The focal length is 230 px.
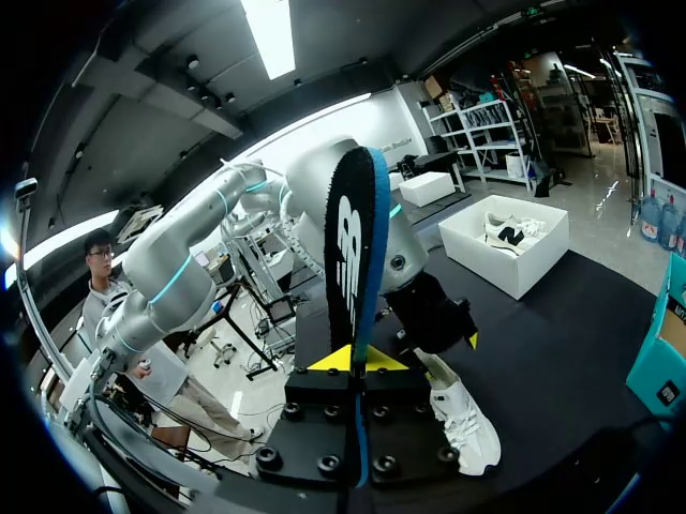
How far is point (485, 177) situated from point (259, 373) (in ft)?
14.98

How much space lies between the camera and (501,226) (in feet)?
2.19

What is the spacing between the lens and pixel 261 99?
3.29 meters

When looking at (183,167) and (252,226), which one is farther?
(183,167)

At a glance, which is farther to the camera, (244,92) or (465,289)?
(244,92)

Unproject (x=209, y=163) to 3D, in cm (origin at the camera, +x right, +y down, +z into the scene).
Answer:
(-320.5, -214.9, 369.0)

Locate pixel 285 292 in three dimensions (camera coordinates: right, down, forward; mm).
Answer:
(-796, 318, 2336)

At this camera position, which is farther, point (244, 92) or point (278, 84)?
point (278, 84)

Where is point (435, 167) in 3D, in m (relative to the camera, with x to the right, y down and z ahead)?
(1.190, -1.495, 3.141)

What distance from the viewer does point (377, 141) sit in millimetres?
4274

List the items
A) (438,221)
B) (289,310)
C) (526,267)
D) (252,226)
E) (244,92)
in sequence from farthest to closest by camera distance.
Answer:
(244,92), (289,310), (252,226), (438,221), (526,267)

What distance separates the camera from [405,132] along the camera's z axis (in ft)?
14.07

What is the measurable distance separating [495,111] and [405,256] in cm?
363.6

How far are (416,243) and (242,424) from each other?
6.990 ft

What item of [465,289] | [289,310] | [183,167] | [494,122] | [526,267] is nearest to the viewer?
[526,267]

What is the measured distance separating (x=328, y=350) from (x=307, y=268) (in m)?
0.83

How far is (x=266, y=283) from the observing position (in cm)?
205.5

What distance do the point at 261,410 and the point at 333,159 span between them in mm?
2050

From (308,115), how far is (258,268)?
353.0 centimetres

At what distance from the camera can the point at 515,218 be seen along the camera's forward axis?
0.64 metres

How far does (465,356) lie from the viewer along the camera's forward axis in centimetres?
45.2

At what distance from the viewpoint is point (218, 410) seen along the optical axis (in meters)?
1.01

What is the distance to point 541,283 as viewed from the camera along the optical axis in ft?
1.59
